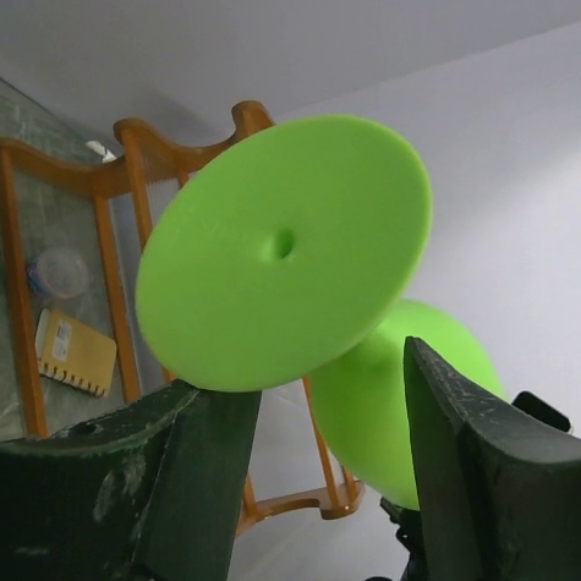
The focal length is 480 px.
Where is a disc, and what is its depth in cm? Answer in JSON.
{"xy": [284, 251], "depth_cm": 10.5}
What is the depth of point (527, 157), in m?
0.735
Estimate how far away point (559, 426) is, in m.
0.324
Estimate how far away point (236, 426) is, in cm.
11.4
